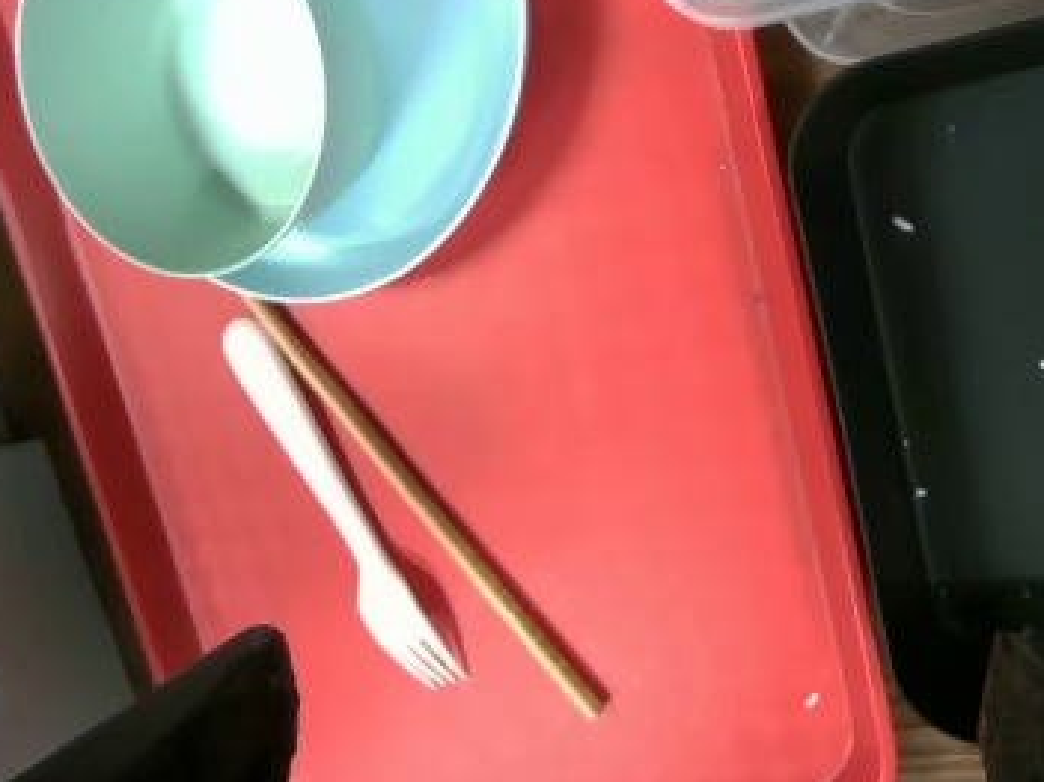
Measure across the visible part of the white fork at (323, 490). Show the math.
Real size: about 15.4 cm
Edge pixels: (229, 326), (435, 685)
Size in pixels = sqrt((435 - 229)^2 + (685 - 326)^2) = 414 px
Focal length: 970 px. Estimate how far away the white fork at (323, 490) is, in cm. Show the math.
Distance = focal length * real size / size in pixels = 970 * 15.4 / 414 = 36.1 cm
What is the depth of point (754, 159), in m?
0.28
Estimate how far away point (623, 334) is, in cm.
31.0
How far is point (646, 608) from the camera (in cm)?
32.9
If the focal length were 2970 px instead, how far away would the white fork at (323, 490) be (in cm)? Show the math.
Distance = focal length * real size / size in pixels = 2970 * 15.4 / 414 = 110.5 cm
